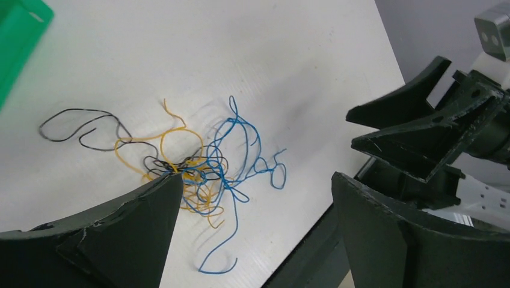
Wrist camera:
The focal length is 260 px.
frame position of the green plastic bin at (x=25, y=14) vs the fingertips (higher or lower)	Higher
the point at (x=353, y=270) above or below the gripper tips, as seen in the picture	Below
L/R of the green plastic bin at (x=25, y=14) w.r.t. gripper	Left
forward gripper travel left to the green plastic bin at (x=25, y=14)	5.9in
